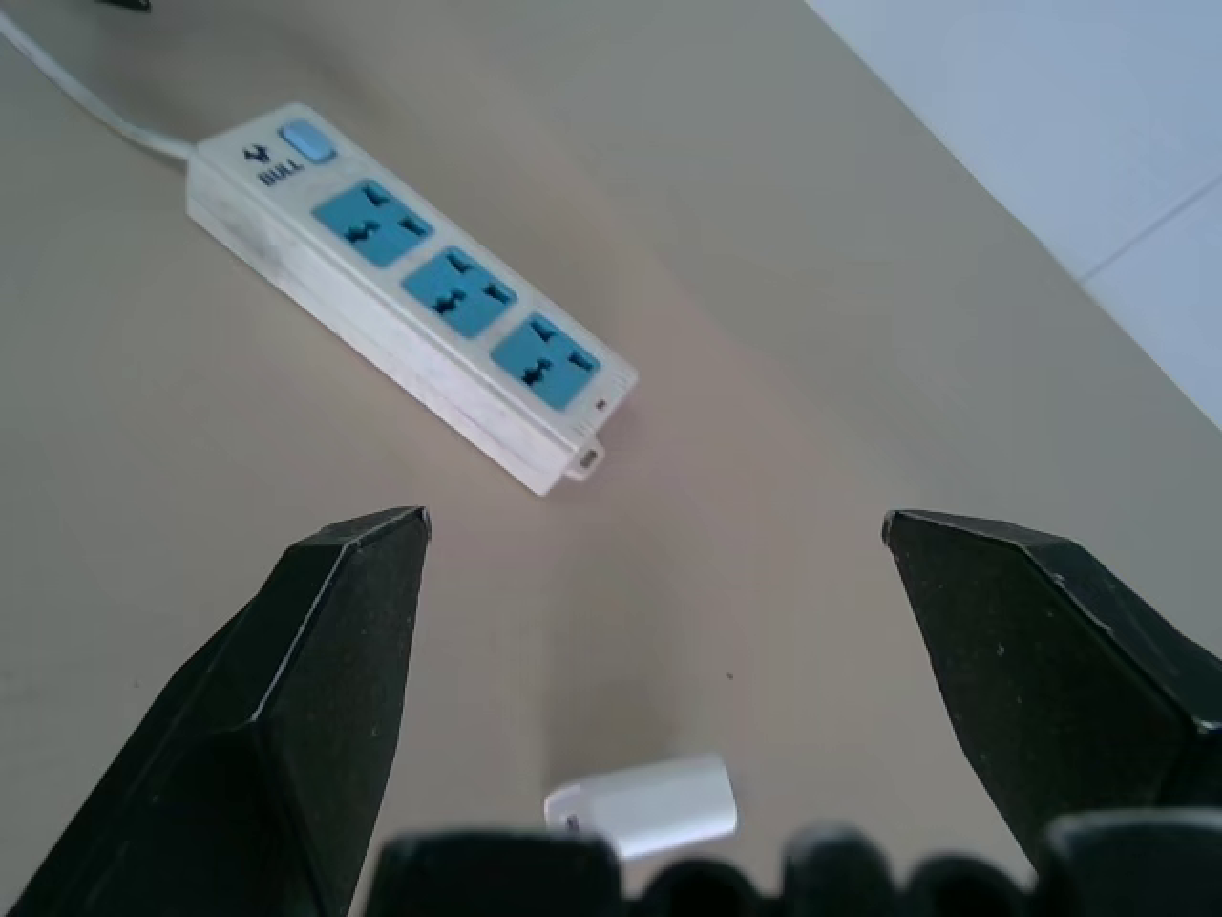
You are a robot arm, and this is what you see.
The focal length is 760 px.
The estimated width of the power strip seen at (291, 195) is 6.2cm.
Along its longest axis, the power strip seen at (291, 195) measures 17.4cm.
